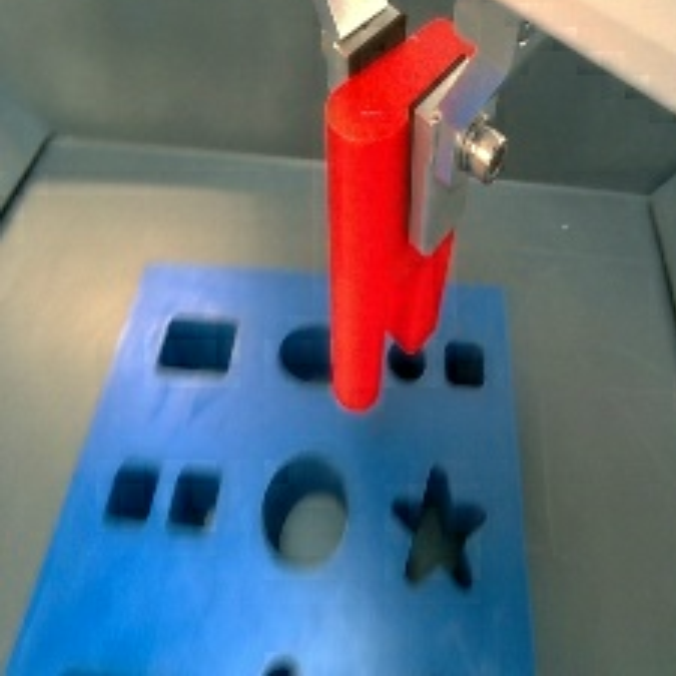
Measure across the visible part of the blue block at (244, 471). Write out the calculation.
Actual span ≈ 22.8 cm
Opposite edges: (76, 471), (518, 471)
Span in the image = 518 - 76 = 442 px
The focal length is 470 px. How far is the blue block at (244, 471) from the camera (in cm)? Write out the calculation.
Depth = focal length × actual span / span in the image = 470 × 22.8 / 442 = 24.2 cm
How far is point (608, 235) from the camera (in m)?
0.378
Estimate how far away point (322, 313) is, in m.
0.285
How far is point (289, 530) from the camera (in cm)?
27.3
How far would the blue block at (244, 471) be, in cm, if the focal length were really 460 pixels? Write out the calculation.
Depth = focal length × actual span / span in the image = 460 × 22.8 / 442 = 23.7 cm
